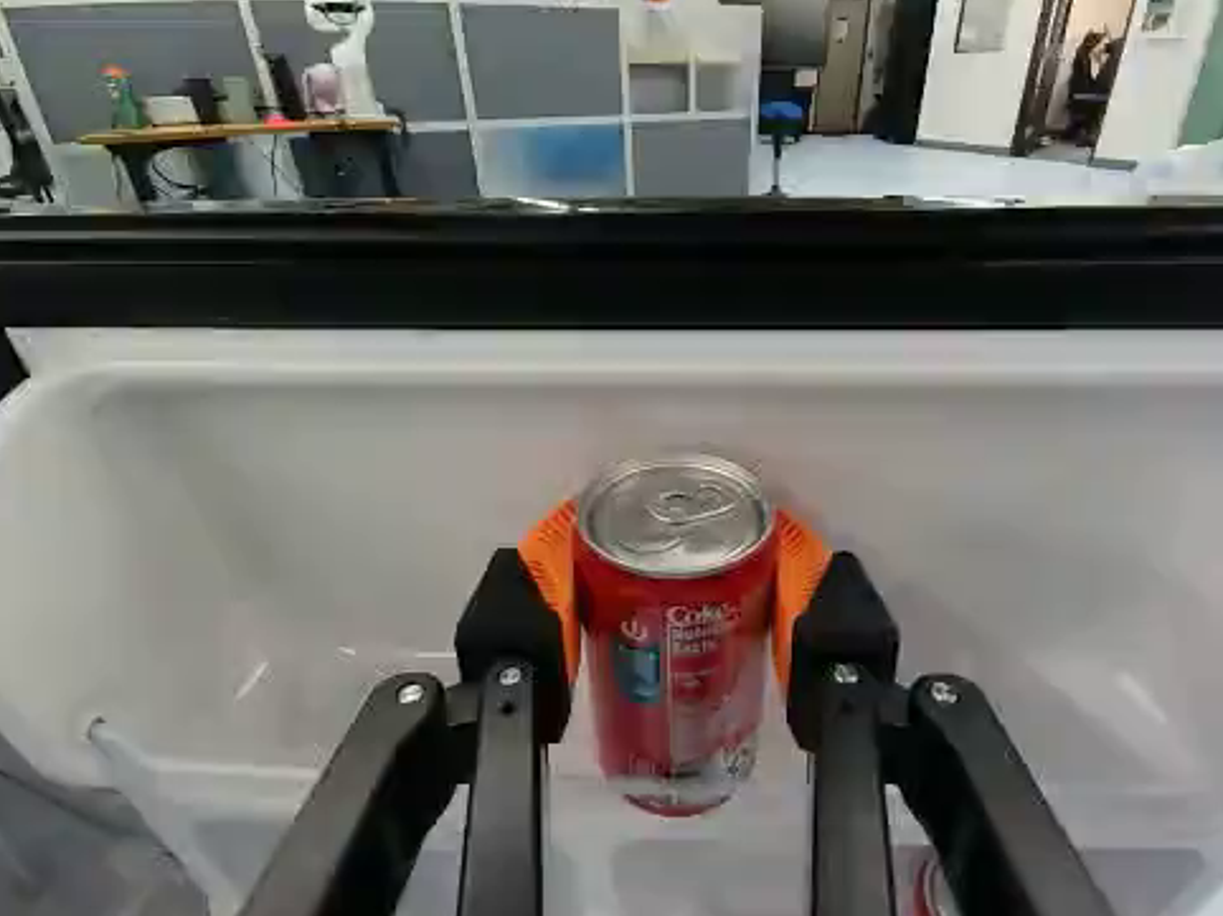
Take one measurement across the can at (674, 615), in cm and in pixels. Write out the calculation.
True size: about 10.8 cm
Opposite edges: (674, 458), (674, 815)
Size in pixels = 815 - 458 = 357 px
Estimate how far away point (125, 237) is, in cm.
16.6
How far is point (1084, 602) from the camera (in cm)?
21.2
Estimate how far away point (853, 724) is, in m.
0.116
